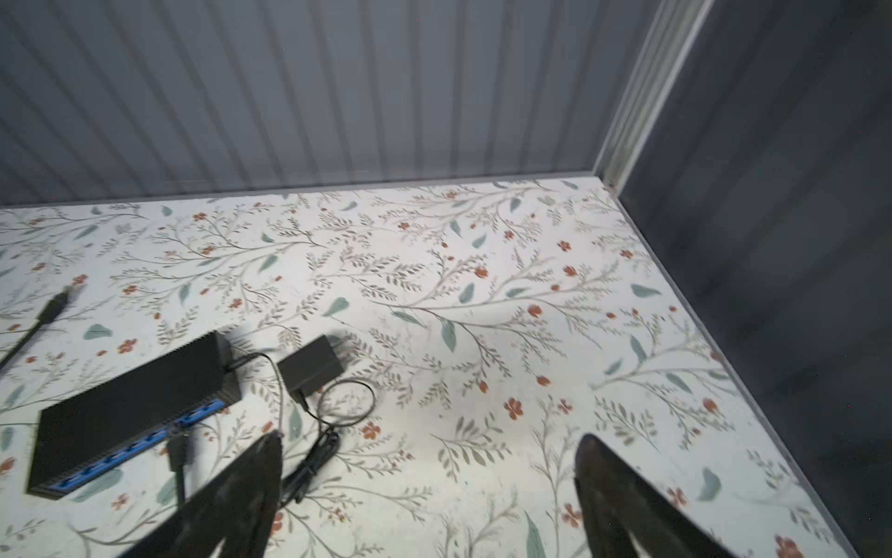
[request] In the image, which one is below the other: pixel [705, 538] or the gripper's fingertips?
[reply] pixel [705, 538]
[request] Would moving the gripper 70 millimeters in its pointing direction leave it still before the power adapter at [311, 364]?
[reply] yes
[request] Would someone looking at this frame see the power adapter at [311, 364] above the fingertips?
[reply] yes
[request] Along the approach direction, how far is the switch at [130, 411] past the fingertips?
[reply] about 126 millimeters
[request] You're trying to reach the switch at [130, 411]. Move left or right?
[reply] left
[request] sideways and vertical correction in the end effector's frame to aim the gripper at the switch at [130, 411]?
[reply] left 250 millimeters and down 130 millimeters
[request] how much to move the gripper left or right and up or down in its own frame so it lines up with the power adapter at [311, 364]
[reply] left 105 millimeters and down 112 millimeters
